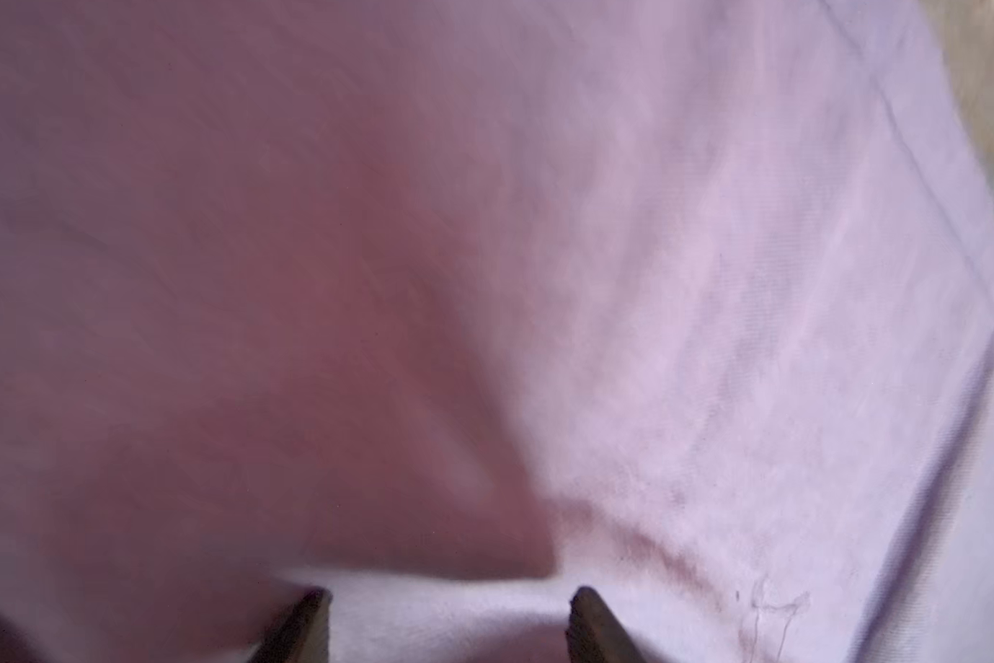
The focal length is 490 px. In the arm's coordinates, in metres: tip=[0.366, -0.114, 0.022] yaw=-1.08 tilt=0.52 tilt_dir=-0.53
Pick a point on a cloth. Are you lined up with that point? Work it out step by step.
Cloth: pixel (447, 265)
Spot straight below the gripper: (425, 588)
Error right in the picture ≈ 0.007 m
Error up in the picture ≈ 0.063 m
Picture right, in the arm's axes = (cos(yaw), sin(yaw)) = (cos(-1.08), sin(-1.08)) = (0.471, -0.882)
Picture up, in the arm's axes = (-sin(yaw), cos(yaw)) = (0.882, 0.471)
Move = error right × picture right + error up × picture up = 0.007 × (0.471, -0.882) + 0.063 × (0.882, 0.471) = (0.059, 0.023) m
New position = tip + move = (0.366, -0.114) + (0.059, 0.023) = (0.425, -0.091) m
Length of the move = √(0.059² + 0.023²) = 0.063 m
Lined up (within 0.02 m)? 0.063 ≥ 0.02, so no
